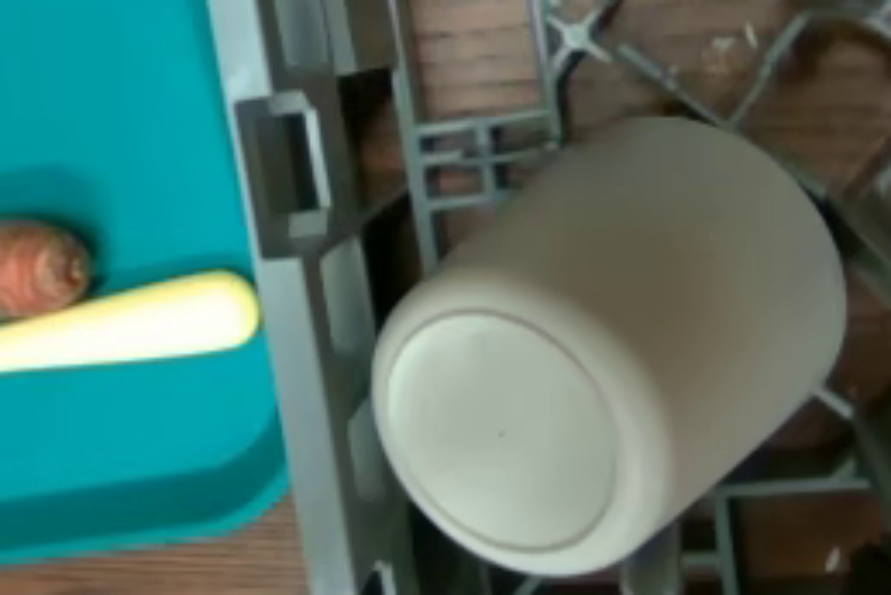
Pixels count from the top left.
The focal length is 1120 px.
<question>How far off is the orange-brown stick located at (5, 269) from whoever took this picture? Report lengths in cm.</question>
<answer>About 30.4 cm from the camera.</answer>
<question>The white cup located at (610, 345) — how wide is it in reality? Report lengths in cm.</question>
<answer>roughly 5.8 cm</answer>
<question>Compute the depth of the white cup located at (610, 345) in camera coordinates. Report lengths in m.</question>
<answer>0.171 m, roughly.</answer>
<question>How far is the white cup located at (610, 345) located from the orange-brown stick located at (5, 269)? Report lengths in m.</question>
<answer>approx 0.186 m</answer>
